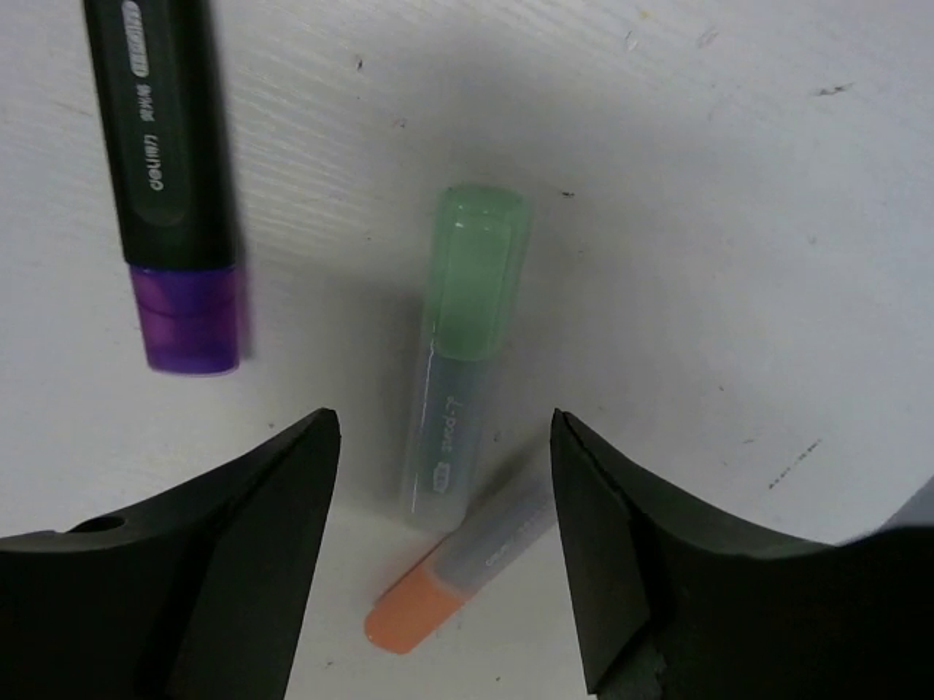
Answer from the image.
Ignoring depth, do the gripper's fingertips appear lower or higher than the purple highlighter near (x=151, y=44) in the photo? The gripper's fingertips are lower in the photo.
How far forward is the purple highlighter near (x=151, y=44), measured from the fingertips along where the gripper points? The purple highlighter near (x=151, y=44): 49 mm.
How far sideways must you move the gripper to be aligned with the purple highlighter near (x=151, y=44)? Looks like 63 mm to the left.
